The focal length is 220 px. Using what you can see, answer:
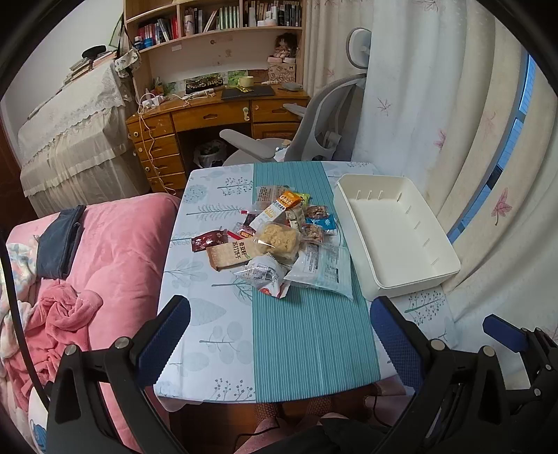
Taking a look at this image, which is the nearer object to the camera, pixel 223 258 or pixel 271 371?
pixel 271 371

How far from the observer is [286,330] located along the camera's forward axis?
0.376 m

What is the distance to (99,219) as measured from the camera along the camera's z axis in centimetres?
71.8

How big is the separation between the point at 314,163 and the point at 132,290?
0.743 m

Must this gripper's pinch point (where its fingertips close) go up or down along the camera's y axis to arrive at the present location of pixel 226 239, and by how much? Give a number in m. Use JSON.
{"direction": "up", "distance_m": 0.029}

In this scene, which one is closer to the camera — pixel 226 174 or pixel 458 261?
pixel 458 261

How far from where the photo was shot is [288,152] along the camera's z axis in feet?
2.503

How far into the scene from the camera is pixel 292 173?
0.668 m

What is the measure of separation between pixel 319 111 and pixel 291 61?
3.501 feet

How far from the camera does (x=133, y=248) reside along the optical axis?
2.094 ft

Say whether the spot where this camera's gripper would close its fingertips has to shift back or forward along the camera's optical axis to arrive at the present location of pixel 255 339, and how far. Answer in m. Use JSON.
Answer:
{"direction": "forward", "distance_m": 0.234}

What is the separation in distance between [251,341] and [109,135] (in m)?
1.505

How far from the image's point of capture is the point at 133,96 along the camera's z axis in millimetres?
1052

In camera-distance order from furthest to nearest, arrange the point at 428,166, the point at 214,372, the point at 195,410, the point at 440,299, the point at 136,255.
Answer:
1. the point at 195,410
2. the point at 136,255
3. the point at 428,166
4. the point at 440,299
5. the point at 214,372

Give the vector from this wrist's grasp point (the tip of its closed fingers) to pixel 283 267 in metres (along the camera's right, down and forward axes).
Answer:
(0.011, 0.023, 0.279)

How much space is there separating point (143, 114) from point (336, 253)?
4.646 ft

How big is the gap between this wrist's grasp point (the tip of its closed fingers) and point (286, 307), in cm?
29.4

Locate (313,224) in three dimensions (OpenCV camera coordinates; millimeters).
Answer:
(80, -29, 483)

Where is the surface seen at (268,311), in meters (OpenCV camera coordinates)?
(-0.018, 0.144, 0.399)

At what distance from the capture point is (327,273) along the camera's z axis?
397mm

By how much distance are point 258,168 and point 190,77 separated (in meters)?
1.359

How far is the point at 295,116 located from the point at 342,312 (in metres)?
1.203

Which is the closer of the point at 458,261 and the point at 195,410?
the point at 458,261

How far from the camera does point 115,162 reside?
1108mm

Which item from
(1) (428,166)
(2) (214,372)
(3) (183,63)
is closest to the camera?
(2) (214,372)

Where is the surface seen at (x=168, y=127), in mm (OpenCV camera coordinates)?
(-697, -695, 1114)

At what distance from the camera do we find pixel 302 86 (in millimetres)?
1179
